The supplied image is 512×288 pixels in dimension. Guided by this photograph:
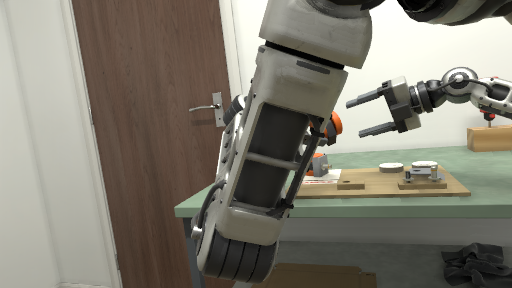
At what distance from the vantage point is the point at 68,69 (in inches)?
64.21

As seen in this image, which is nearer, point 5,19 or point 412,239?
point 412,239

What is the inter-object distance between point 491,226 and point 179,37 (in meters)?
1.45

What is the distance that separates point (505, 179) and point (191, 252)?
0.75m

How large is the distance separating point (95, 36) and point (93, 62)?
12.6cm

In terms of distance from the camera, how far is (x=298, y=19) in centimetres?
22.8

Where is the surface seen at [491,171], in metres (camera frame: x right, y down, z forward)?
(0.569, 0.066, 0.762)

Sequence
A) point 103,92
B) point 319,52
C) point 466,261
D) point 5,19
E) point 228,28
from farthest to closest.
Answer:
point 5,19
point 103,92
point 228,28
point 466,261
point 319,52

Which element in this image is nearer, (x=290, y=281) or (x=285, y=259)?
(x=290, y=281)

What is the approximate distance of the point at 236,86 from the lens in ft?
4.42

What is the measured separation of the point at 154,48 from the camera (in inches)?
57.47

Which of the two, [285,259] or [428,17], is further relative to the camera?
[285,259]

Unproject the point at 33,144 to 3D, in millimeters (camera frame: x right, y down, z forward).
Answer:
(-1262, 3, 1789)

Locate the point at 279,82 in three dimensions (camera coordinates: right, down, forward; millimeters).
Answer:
(19, -49, 251)

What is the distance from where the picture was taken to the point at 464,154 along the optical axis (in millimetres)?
973

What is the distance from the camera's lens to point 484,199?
591 mm

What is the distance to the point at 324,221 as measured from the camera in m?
1.33

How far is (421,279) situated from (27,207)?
6.336 feet

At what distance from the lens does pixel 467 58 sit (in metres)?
1.09

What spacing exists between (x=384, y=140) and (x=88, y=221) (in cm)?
158.2

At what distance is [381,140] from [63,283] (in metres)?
1.95

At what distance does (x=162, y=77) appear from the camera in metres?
1.47

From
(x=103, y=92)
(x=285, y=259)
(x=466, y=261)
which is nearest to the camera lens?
(x=466, y=261)
